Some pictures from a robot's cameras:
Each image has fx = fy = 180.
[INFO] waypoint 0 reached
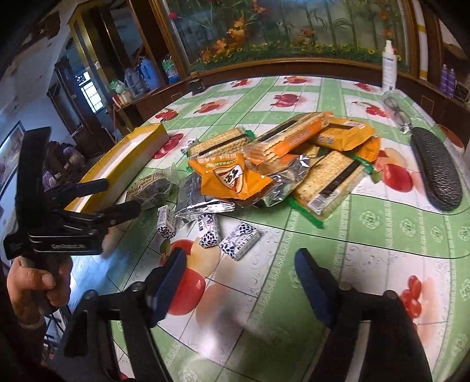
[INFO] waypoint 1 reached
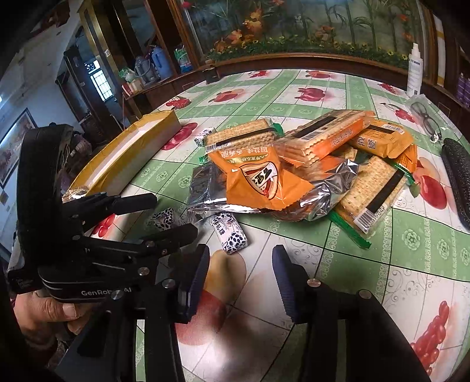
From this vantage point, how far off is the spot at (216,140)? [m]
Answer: 0.223 m
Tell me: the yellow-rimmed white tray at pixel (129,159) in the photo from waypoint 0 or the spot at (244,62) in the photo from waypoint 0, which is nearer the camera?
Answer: the yellow-rimmed white tray at pixel (129,159) in the photo from waypoint 0
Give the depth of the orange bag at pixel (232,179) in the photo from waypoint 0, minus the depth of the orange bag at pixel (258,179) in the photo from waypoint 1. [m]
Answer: 0.037 m
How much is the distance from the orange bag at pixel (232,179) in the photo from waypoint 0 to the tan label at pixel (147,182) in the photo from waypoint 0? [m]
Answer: 0.119 m
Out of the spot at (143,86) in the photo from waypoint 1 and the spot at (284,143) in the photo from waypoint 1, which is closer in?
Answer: the spot at (284,143) in the photo from waypoint 1
